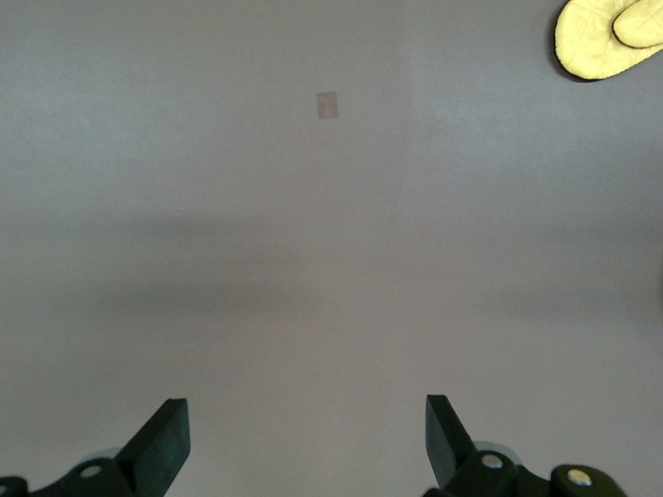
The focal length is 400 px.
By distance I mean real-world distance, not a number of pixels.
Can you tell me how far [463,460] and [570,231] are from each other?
1.586 ft

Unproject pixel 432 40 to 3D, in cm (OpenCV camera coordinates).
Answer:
(11.3, -24.5, 46.1)

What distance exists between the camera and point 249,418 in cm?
57.6

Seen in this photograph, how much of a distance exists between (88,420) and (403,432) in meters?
0.459

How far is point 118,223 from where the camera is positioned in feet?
1.685

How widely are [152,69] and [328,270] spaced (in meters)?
0.322

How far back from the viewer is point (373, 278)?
1.721 ft

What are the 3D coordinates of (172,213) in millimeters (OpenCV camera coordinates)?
(-207, -50, 510)

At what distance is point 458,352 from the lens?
54.7 centimetres

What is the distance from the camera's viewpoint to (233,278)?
52.8cm

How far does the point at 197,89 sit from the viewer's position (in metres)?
0.476

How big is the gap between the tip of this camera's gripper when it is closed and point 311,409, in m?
0.438

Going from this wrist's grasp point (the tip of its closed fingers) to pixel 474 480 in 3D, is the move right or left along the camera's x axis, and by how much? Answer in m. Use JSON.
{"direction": "right", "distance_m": 0.044}

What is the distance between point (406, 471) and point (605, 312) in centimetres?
35.9

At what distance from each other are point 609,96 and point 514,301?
271mm

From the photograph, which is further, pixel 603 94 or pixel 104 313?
pixel 104 313

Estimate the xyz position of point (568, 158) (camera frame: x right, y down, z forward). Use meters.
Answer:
(0.286, -0.115, 0.488)

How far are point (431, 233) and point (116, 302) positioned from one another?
0.428 meters

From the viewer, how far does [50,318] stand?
54.5 cm

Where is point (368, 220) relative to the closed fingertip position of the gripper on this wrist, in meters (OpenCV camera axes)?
(0.053, -0.104, 0.343)

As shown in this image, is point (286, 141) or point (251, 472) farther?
point (251, 472)

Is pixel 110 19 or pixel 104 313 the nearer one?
pixel 110 19

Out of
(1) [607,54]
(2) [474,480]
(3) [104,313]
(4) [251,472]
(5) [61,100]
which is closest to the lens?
(2) [474,480]

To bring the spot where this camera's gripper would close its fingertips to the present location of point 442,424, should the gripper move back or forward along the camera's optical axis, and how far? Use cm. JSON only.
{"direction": "back", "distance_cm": 3.9}

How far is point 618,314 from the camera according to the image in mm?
531

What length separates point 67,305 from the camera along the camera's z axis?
54.1 centimetres

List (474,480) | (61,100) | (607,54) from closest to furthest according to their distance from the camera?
1. (474,480)
2. (607,54)
3. (61,100)
